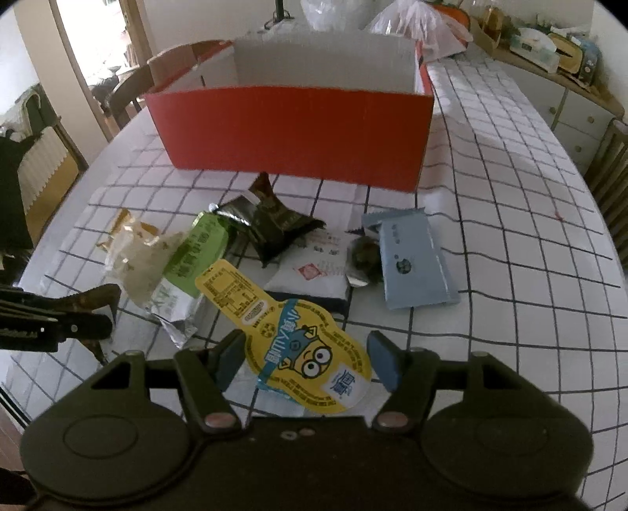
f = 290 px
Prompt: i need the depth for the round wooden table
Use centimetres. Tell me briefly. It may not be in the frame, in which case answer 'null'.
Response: null

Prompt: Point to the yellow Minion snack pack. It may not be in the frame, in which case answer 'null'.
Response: column 298, row 338

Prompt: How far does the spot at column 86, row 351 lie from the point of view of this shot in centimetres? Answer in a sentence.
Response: From where the picture was taken, the spot at column 86, row 351 is about 20.2 cm away.

